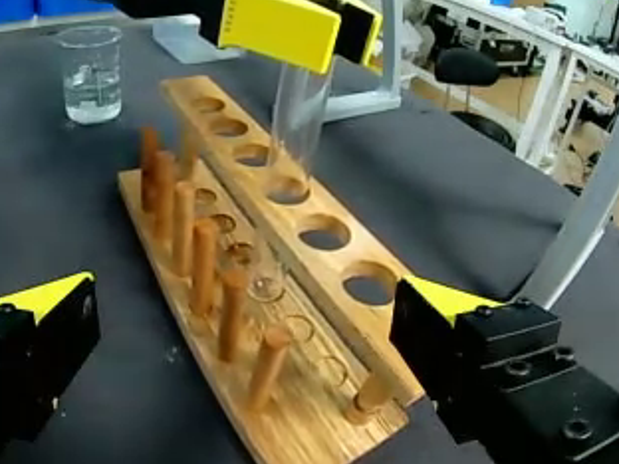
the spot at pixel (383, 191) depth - 346 millimeters.
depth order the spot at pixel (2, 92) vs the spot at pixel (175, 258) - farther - The spot at pixel (2, 92).
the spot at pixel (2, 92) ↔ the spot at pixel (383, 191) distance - 430 millimeters.
